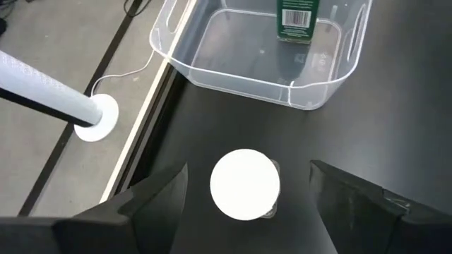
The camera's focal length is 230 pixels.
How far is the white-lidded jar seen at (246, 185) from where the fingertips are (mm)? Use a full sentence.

The distance from the fingertips to the white-lidded jar seen at (246, 185) is 39 millimeters.

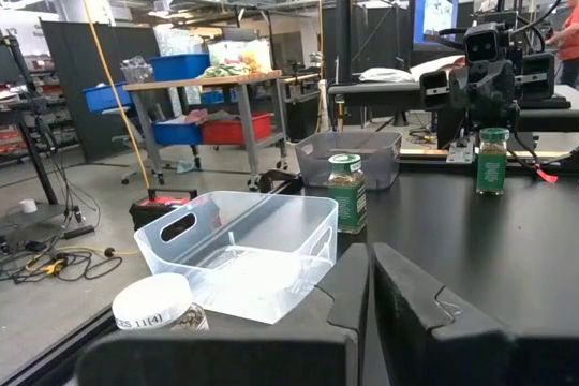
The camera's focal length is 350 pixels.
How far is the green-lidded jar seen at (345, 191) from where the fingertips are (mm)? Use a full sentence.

The distance from the fingertips to the green-lidded jar seen at (345, 191) is 369 millimeters.

